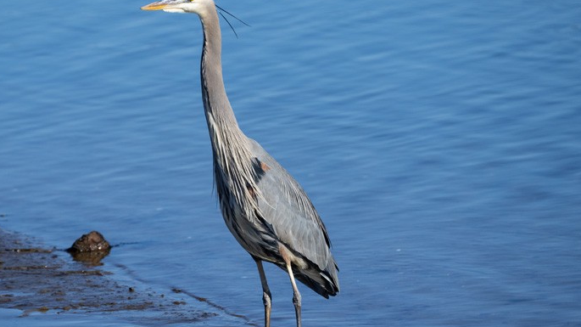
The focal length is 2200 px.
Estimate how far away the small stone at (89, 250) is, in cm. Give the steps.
Endpoints: (74, 260), (101, 233)
Physical size ≈ 29.1 cm
Size in the image = sqrt((101 - 74)^2 + (260 - 233)^2) = 38 px
Depth = focal length * physical size / size in the image = 2200 * 29.1 / 38 = 1684.7 cm
